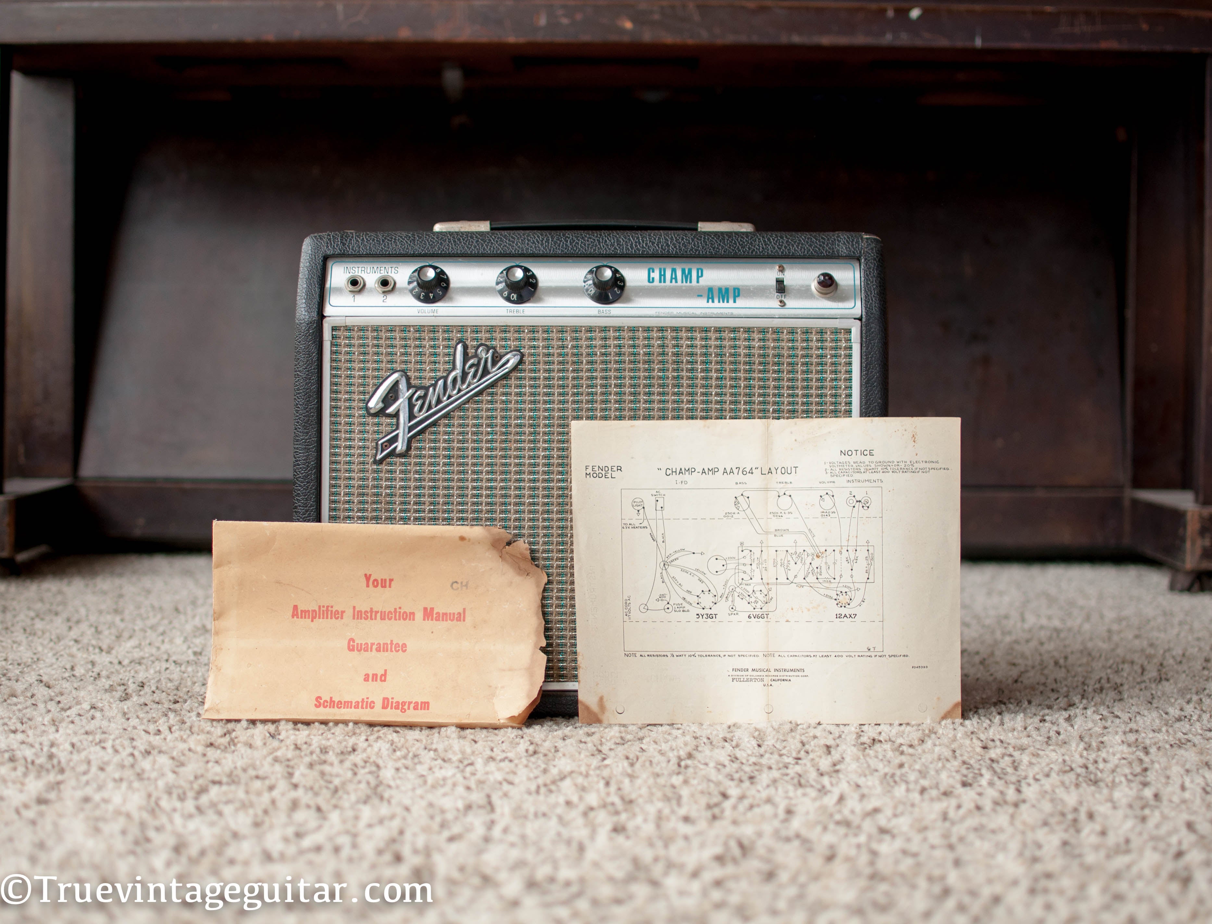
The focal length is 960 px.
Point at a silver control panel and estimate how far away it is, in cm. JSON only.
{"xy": [590, 286], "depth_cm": 70.8}
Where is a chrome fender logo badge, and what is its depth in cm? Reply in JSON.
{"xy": [435, 395], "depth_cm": 70.4}
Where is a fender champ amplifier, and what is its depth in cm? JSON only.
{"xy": [556, 353], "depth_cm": 70.7}
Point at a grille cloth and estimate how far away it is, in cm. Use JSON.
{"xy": [536, 419], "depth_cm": 70.4}
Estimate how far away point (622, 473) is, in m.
0.688
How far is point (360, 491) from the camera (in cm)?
71.0
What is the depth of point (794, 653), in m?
0.679
